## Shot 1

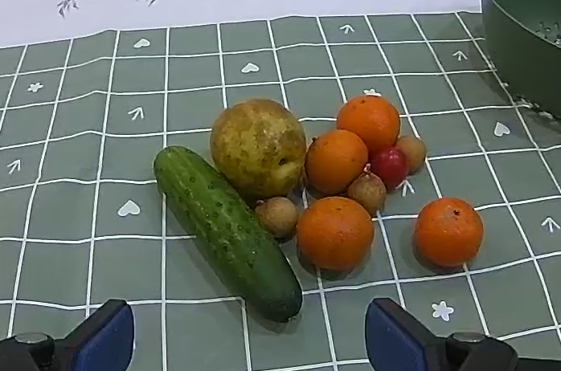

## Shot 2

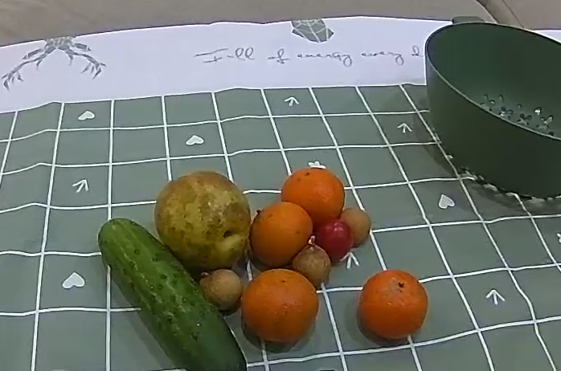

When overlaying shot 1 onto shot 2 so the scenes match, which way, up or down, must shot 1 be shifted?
down

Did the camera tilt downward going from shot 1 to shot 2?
no

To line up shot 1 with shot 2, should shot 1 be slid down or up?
down

